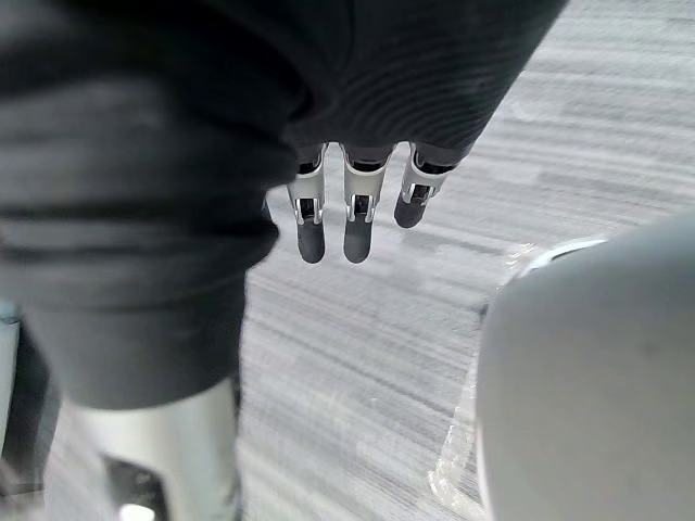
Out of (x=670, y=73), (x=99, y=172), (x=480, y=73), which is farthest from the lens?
(x=670, y=73)

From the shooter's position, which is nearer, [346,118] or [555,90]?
[346,118]

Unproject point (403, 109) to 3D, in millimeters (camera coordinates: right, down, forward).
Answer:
(15, -38, 76)

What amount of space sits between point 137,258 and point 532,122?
23.21 inches

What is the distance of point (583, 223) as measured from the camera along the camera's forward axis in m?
0.449

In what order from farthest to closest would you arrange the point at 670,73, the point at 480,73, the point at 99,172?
the point at 670,73 > the point at 480,73 > the point at 99,172

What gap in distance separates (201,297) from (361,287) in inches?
20.63

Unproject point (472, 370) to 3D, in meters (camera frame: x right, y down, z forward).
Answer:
(0.197, 0.144, 0.482)

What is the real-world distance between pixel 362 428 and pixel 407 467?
8.9 centimetres

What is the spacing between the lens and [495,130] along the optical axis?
1.675 feet

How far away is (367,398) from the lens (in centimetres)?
54.8

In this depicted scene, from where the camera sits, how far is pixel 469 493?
46.7cm

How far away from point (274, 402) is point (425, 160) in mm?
608

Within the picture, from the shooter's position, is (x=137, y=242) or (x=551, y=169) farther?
(x=551, y=169)

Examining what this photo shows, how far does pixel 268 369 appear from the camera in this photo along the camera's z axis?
645mm

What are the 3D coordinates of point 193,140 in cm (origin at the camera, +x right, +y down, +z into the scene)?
(-2.0, -1.9, 4.6)

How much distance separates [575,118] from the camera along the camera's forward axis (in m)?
0.469

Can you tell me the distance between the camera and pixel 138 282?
0.164 feet

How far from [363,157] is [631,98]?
549mm

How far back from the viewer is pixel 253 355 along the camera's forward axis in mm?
664

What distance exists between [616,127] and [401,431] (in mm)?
537

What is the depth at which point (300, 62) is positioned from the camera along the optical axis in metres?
0.054

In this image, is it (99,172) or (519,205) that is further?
(519,205)
